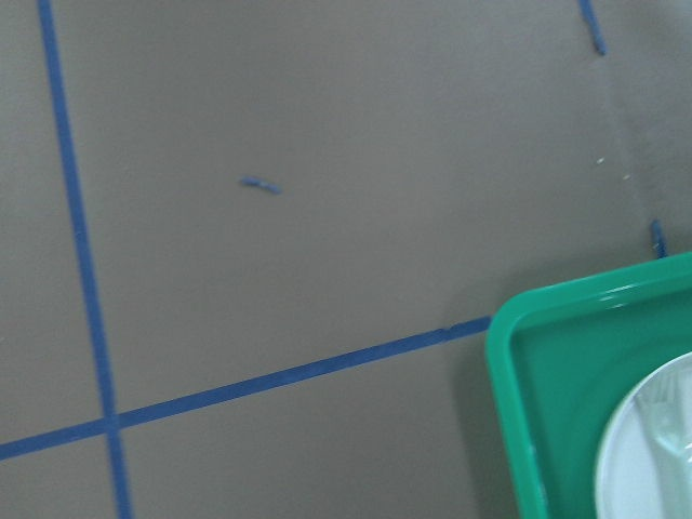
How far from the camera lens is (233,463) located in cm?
32.7

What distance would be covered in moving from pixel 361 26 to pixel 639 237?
0.840ft

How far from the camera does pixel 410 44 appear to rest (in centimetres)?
36.6

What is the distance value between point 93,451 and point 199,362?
0.285ft

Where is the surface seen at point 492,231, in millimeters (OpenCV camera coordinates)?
(104, -21, 356)

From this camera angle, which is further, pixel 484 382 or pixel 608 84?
pixel 608 84

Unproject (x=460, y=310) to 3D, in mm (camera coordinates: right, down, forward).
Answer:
(79, 34, 346)

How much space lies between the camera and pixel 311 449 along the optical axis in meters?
0.330

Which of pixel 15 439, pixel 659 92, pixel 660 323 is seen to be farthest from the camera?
pixel 659 92

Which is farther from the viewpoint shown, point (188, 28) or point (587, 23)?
point (587, 23)

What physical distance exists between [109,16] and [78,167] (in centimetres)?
11.2

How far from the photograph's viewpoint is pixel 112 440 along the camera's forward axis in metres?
0.325

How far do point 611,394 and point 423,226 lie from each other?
17.6 centimetres

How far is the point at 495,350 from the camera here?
32.4 centimetres

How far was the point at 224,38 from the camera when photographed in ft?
1.178

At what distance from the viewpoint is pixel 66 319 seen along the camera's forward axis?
13.08 inches

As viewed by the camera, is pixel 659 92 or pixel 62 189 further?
pixel 659 92

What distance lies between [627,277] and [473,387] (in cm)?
12.4

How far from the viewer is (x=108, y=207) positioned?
342 mm

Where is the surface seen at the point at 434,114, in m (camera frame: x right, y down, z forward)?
(0.063, -0.106, 0.361)

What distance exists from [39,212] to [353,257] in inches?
8.46

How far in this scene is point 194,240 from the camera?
342mm

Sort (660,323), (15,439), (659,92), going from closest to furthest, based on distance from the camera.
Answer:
(15,439)
(660,323)
(659,92)
